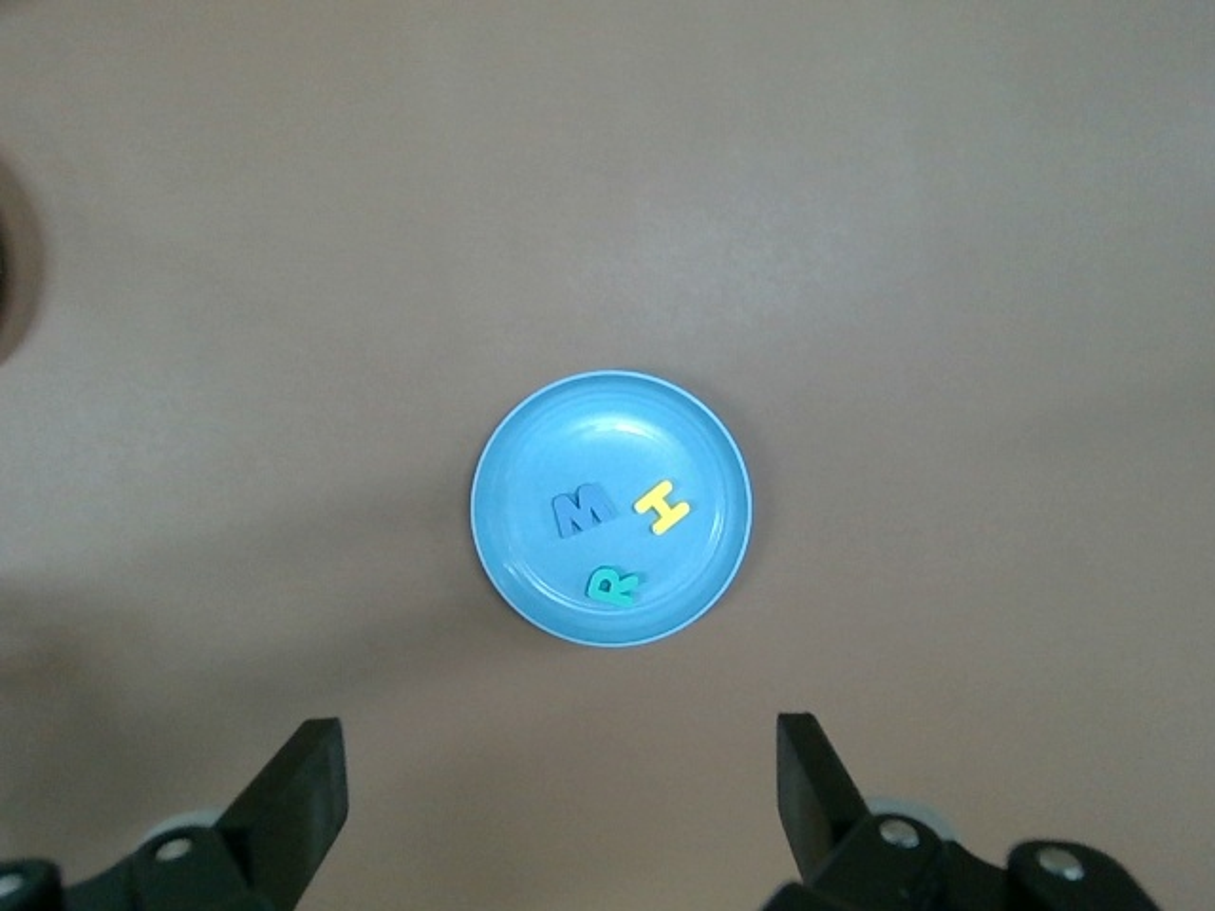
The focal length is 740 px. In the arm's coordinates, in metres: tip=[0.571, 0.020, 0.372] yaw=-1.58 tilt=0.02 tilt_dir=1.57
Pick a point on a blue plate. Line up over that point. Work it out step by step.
Blue plate: at (549, 445)
Spot straight below the gripper: (603, 481)
Offset right in the image ~ -0.038 m
Offset up in the image ~ 0.027 m
Image right, in the arm's axes = (cos(yaw), sin(yaw)) = (cos(-1.58), sin(-1.58)) = (-0.009, -1.000)
Image up, in the arm's axes = (-sin(yaw), cos(yaw)) = (1.000, -0.009)
Move = offset right * image right + offset up * image up = -0.038 * (-0.009, -1.000) + 0.027 * (1.000, -0.009) = (0.027, 0.038) m
Target = tip + move = (0.571, 0.020) + (0.027, 0.038) = (0.598, 0.058) m
Distance to move = sqrt(0.027**2 + 0.038**2) = 0.047 m
Lined up to begin with (within 0.02 m)? 0.047 >= 0.02, so no
